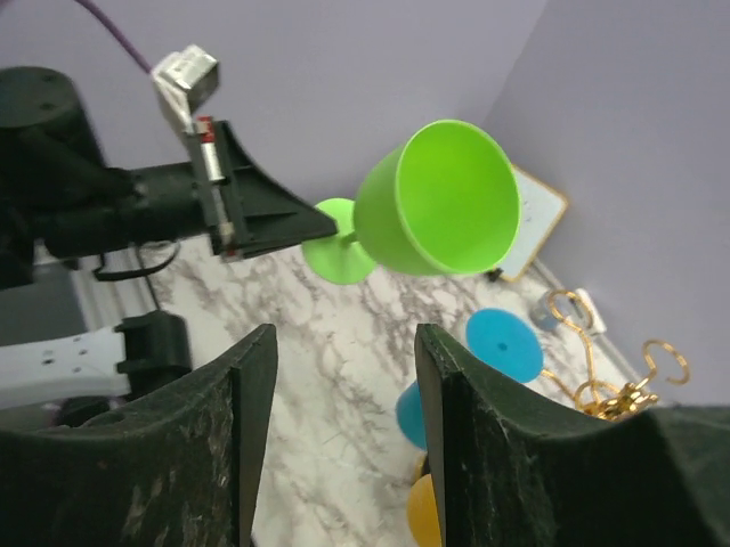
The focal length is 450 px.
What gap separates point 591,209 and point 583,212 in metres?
0.018

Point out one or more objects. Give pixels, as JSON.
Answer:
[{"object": "green glass", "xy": [439, 199]}]

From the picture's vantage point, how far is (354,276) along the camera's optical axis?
1.242 ft

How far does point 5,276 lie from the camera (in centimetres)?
29.0

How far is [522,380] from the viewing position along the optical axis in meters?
0.372

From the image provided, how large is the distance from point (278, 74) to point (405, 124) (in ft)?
0.993

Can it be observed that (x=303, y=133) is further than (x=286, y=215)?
Yes

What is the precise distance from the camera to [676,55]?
0.674 m

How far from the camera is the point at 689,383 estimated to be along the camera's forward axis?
78.6 centimetres

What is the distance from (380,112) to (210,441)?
78.8cm

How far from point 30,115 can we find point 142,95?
0.356 metres

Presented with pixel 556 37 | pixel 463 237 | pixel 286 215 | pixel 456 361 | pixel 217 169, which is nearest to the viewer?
pixel 456 361

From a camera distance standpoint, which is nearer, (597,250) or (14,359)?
(14,359)

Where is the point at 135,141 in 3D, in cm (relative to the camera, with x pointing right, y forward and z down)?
(-31.1, 59.7, -17.9)

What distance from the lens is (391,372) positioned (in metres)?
0.695

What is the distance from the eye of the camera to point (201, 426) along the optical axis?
78 mm

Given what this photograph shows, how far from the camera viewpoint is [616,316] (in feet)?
2.848

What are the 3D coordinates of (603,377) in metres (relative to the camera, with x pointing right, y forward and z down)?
(0.437, 0.822, 0.189)
